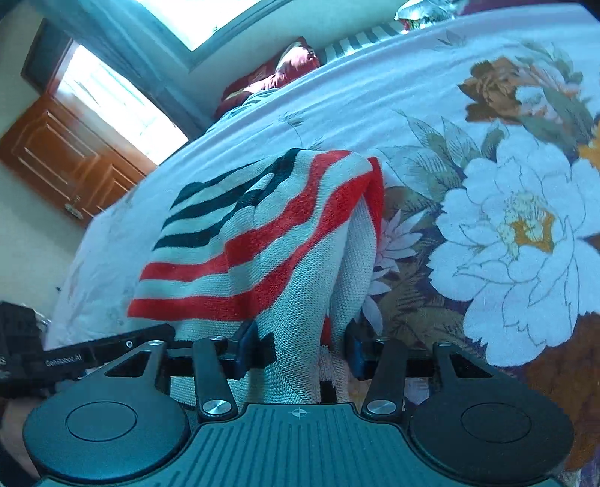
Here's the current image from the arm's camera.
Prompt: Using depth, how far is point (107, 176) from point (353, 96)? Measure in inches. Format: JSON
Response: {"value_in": 101.7}

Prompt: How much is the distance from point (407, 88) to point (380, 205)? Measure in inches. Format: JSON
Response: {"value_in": 6.4}

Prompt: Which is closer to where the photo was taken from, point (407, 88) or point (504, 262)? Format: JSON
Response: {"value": "point (504, 262)"}

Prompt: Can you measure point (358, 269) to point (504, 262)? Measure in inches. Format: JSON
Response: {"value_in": 3.3}

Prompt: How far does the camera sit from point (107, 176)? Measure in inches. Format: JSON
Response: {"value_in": 79.9}

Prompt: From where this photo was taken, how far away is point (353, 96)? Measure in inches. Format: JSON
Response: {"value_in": 10.9}

